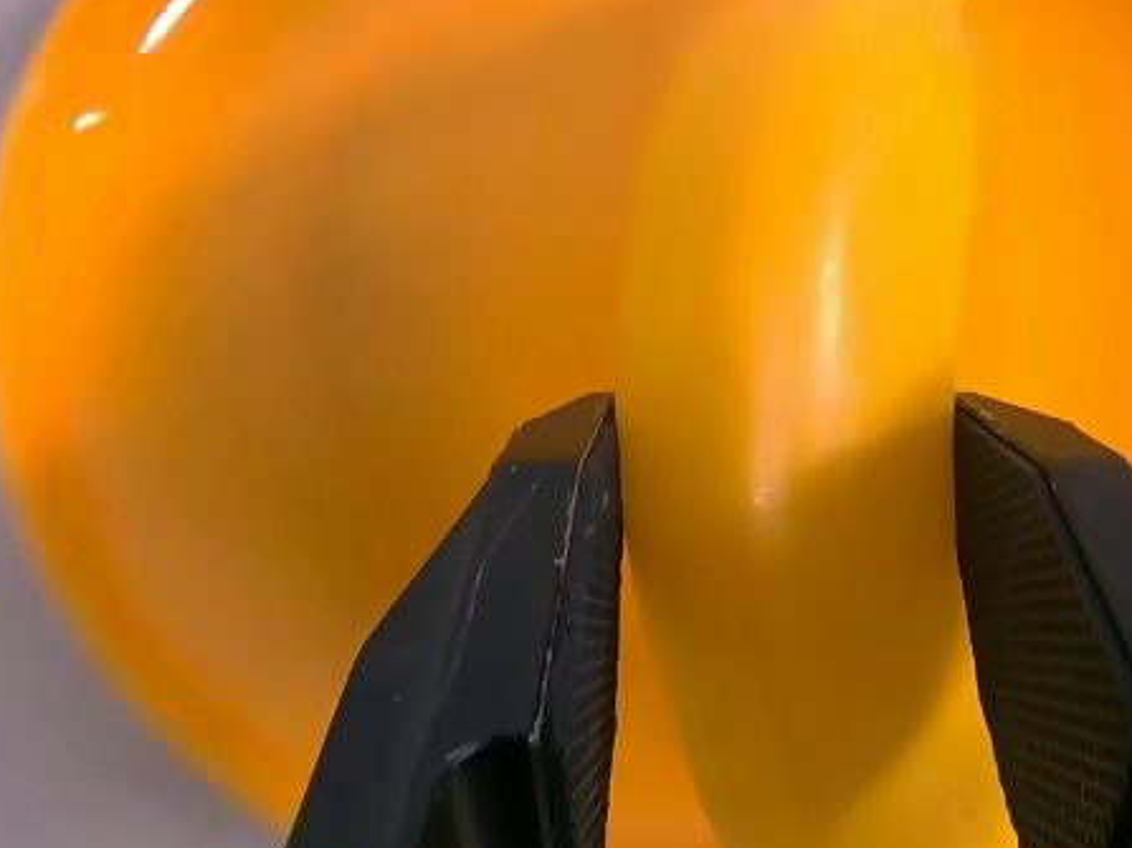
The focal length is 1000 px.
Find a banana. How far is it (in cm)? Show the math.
Pixel: (791, 317)
Edge pixels: (618, 412), (950, 404)
Size in the image = √((950 − 618)² + (412 − 404)²) = 332 px
Real size ≈ 3.3 cm
Depth = focal length × real size / size in the image = 1000 × 3.3 / 332 = 9.9 cm
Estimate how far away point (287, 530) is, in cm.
15.4
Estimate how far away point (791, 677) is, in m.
0.091
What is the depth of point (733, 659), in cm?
9.2
